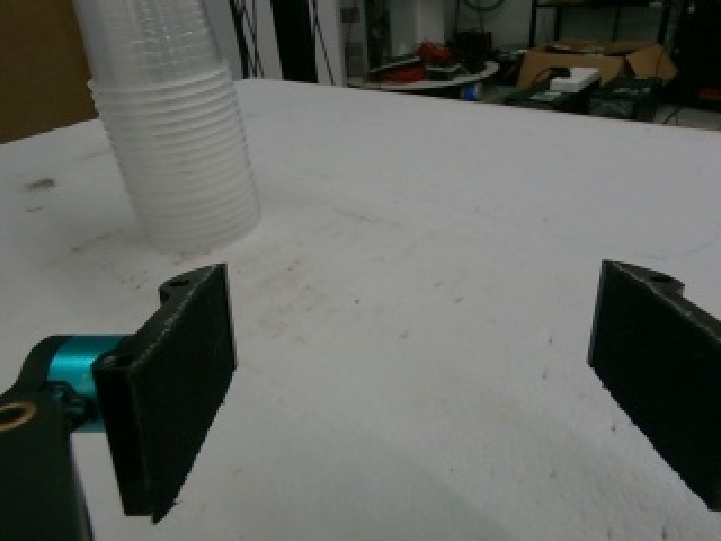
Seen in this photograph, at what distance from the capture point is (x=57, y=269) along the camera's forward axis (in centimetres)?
27.0

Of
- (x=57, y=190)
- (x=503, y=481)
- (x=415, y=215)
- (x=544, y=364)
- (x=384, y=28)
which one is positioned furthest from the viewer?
(x=384, y=28)

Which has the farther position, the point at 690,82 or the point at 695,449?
the point at 690,82

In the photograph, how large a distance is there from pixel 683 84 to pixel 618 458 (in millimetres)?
2537

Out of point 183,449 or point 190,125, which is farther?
point 190,125

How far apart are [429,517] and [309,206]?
0.694 feet

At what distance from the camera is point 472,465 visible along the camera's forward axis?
144 millimetres

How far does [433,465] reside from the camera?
145mm

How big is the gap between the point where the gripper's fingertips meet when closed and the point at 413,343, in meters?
0.083

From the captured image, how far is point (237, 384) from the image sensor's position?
0.182 meters

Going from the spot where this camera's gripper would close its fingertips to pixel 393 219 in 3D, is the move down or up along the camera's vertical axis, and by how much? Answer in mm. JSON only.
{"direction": "up", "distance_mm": 36}

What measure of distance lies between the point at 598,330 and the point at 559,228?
164mm

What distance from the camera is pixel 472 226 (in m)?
0.268

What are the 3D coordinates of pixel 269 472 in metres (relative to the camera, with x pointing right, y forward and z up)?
(-0.028, 0.149, -0.061)

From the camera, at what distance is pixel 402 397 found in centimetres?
16.9

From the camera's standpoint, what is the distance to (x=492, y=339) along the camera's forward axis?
0.190 metres

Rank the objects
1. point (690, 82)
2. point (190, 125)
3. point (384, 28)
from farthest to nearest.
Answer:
point (384, 28), point (690, 82), point (190, 125)

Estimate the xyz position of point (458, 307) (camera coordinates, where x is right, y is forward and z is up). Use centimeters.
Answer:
(4.2, 20.8, -1.6)

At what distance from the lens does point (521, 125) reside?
1.323 feet

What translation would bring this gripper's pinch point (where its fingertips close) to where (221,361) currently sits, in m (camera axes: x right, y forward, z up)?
(-0.035, -0.018, -0.011)

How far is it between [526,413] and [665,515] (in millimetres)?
44

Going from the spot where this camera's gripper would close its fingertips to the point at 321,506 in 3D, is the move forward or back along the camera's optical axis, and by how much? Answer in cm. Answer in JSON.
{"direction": "forward", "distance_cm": 2.5}

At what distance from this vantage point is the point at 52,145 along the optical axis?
490 mm

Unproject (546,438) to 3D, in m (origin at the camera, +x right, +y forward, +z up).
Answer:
(0.057, 0.150, -0.052)

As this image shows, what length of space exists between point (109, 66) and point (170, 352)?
0.205 meters

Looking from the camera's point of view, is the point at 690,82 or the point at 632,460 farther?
the point at 690,82

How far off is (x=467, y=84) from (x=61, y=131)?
2466 mm
